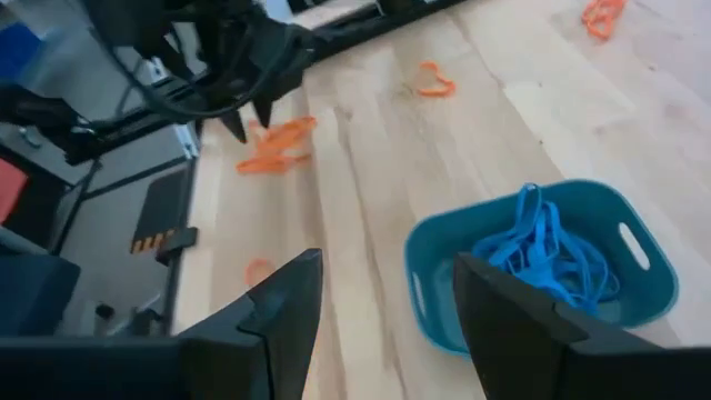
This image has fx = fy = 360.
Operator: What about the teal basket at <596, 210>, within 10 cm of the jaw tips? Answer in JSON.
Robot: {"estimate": false}
